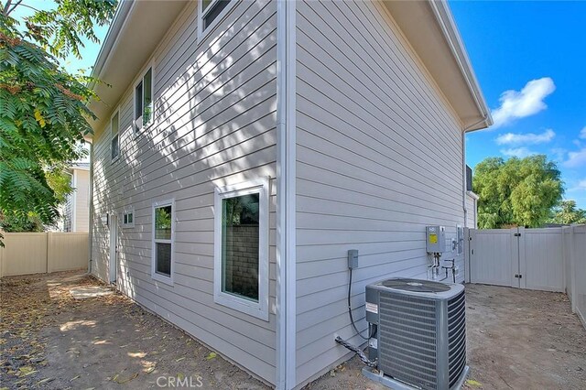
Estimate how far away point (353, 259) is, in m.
3.584
